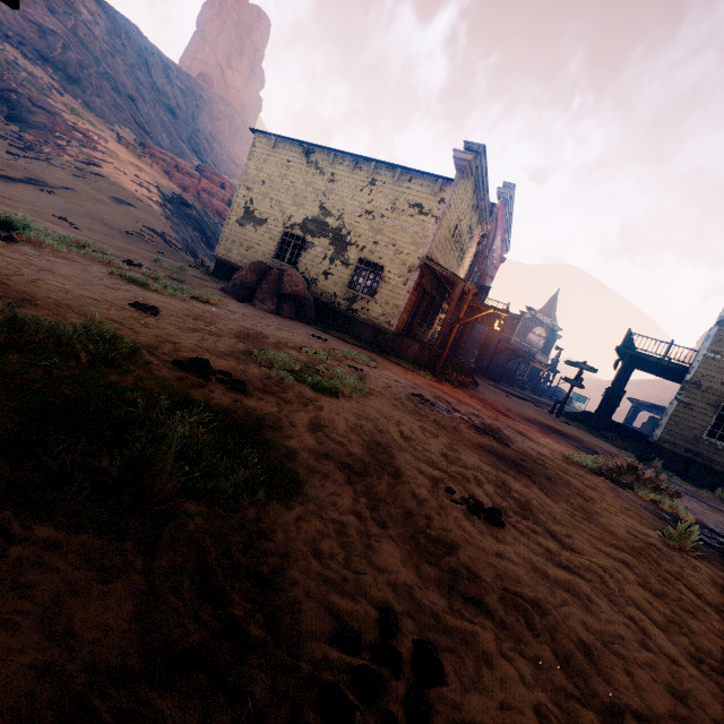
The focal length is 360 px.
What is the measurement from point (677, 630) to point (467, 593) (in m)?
1.84

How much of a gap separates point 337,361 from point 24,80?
36817 millimetres

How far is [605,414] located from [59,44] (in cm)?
5806

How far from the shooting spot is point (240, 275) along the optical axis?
514 inches

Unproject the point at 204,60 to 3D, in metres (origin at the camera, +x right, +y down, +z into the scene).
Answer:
(-34.19, -65.32, 78.44)

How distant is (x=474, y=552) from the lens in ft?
8.43

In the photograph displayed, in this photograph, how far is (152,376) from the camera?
122 inches

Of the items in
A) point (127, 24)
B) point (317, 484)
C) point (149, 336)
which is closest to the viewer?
point (317, 484)

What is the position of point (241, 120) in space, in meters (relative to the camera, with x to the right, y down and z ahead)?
(-25.83, -51.79, 77.62)

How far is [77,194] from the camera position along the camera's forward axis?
19.2m

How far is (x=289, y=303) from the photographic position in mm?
13445

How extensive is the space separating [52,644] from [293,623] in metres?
0.78

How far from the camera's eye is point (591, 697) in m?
1.72

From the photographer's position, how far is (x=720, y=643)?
2682 millimetres

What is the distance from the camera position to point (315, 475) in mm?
2713

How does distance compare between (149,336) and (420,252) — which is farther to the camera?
(420,252)

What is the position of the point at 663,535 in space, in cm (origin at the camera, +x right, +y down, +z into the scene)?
(411, 237, 494)

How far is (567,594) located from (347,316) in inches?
535

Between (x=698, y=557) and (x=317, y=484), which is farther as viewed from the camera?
(x=698, y=557)

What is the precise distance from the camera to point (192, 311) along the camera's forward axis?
24.2 ft

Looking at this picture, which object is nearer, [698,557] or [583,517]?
[583,517]

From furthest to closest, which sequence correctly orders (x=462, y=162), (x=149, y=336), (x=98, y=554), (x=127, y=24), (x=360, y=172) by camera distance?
(x=127, y=24) > (x=360, y=172) > (x=462, y=162) > (x=149, y=336) > (x=98, y=554)

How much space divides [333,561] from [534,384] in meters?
49.5
